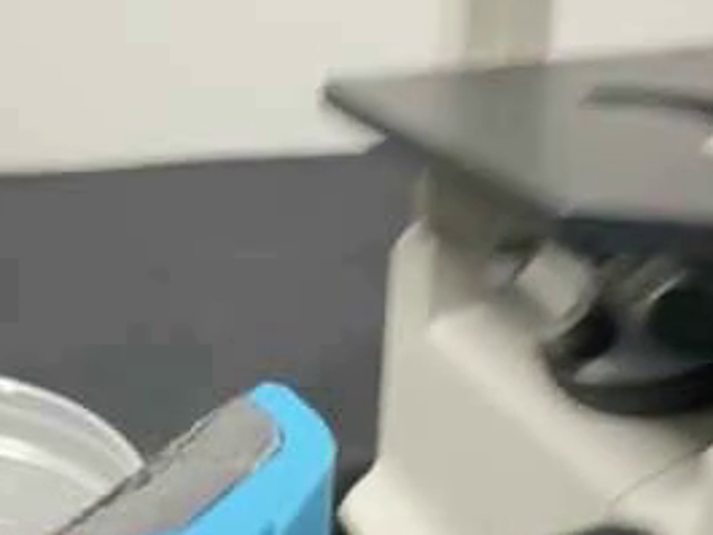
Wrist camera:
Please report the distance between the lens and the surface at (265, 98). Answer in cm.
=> Its depth is about 110.6 centimetres.
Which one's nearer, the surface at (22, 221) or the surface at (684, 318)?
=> Should be the surface at (684, 318).
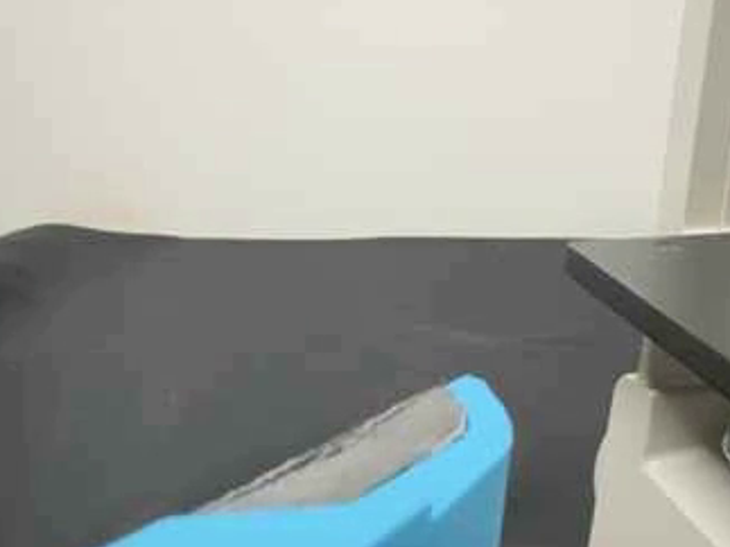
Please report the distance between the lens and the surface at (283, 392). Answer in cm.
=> Its depth is about 72.3 centimetres.
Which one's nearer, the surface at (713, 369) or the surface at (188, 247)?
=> Should be the surface at (713, 369).
